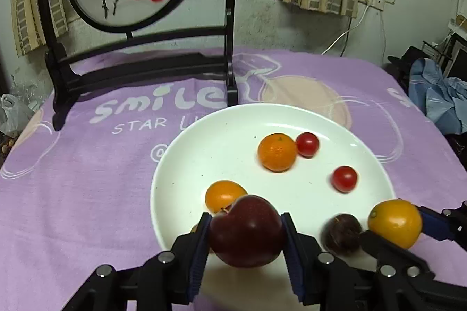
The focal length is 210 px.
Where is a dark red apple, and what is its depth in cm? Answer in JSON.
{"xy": [247, 233], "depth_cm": 9.5}
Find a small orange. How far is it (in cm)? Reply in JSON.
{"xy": [224, 194], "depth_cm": 18.2}
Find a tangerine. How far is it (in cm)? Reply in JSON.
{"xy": [277, 152], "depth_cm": 22.4}
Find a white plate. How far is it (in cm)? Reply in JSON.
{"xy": [217, 137], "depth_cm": 26.0}
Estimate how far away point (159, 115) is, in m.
0.292
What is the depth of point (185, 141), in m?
0.235
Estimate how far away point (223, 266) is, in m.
0.169
